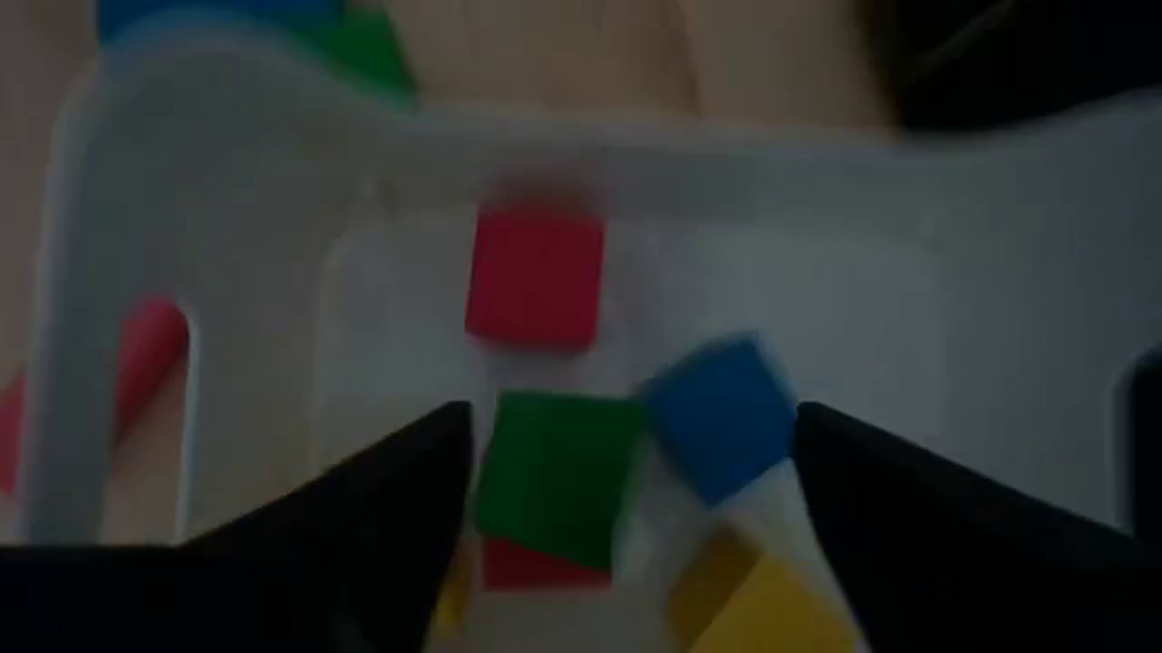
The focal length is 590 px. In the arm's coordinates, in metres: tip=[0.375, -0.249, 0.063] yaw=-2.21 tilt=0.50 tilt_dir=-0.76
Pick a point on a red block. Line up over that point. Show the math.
Red block: at (534, 292)
Spot straight below the gripper: (625, 432)
Gap right in the image ≈ -0.020 m
Gap up in the image ≈ 0.032 m
Image right, in the arm's axes = (cos(yaw), sin(yaw)) = (cos(-2.21), sin(-2.21)) = (-0.597, -0.803)
Image up, in the arm's axes = (-sin(yaw), cos(yaw)) = (0.803, -0.597)
Move = gap right × image right + gap up × image up = -0.020 × (-0.597, -0.803) + 0.032 × (0.803, -0.597) = (0.038, -0.003) m
New position = tip + move = (0.375, -0.249) + (0.038, -0.003) = (0.413, -0.252) m
Length of the move = √(0.038² + (-0.003)²) = 0.038 m
Lined up to begin with (within 0.02 m)? 0.038 ≥ 0.02, so no
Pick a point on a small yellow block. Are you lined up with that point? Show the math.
Small yellow block: at (745, 608)
Spot straight below the gripper: (625, 432)
Gap right in the image ≈ 0.027 m
Gap up in the image ≈ -0.040 m
Image right, in the arm's axes = (cos(yaw), sin(yaw)) = (cos(-2.21), sin(-2.21)) = (-0.597, -0.803)
Image up, in the arm's axes = (-sin(yaw), cos(yaw)) = (0.803, -0.597)
Move = gap right × image right + gap up × image up = 0.027 × (-0.597, -0.803) + (-0.040) × (0.803, -0.597) = (-0.048, 0.002) m
New position = tip + move = (0.375, -0.249) + (-0.048, 0.002) = (0.327, -0.247) m
Length of the move = √((-0.048)² + 0.002²) = 0.048 m
Lined up (within 0.02 m)? 0.048 ≥ 0.02, so no
